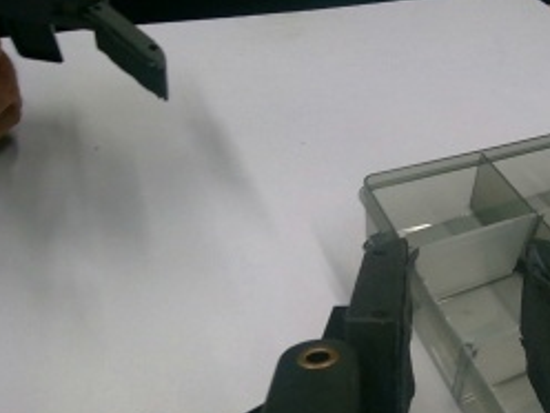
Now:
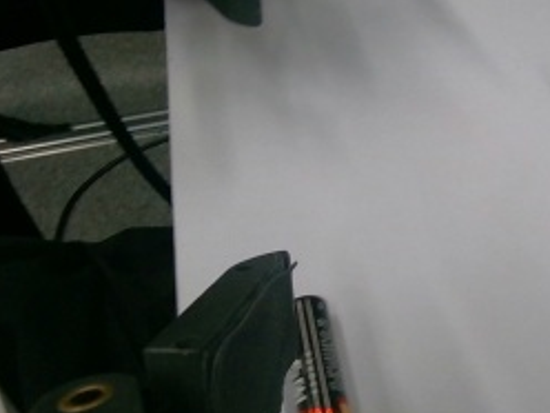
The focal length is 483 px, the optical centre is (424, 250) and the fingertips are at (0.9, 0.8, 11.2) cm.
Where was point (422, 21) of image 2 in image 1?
[209, 177]
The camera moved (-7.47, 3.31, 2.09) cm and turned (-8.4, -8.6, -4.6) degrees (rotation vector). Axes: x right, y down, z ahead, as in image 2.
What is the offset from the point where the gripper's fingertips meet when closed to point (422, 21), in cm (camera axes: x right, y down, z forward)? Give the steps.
In image 1: (209, 177)
Lens distortion: small
Without the rotation = (209, 177) rotated by (8.4, 8.6, 4.6) degrees = (294, 94)
Disparity in x = 294 − 422 = -128 px
Pixels from centre = 294 − 424 = -130 px
Depth = (focal length × move right − pixels from centre × move ahead) / disparity = (483 × (-7.47) − (-130) × 2.09) / (-128) = (-3608.01 − (-271.7)) / (-128) = -3336.31 / (-128) = 26.1 cm
Right of the camera = (x − centre x) × depth / focal length = (422 − 424) × 26.1 / 483 = -0.1 cm
Down from the camera = (y − centre y) × depth / focal length = (21 − 250) × 26.1 / 483 = -12.4 cm
Offset = (right, down, depth) − fingertips = (-0.1, -12.4, 26.1) − (0.9, 0.8, 11.2) = (-1.0, -13.2, 14.9) cm
Would the fingertips close on that exact spot? no
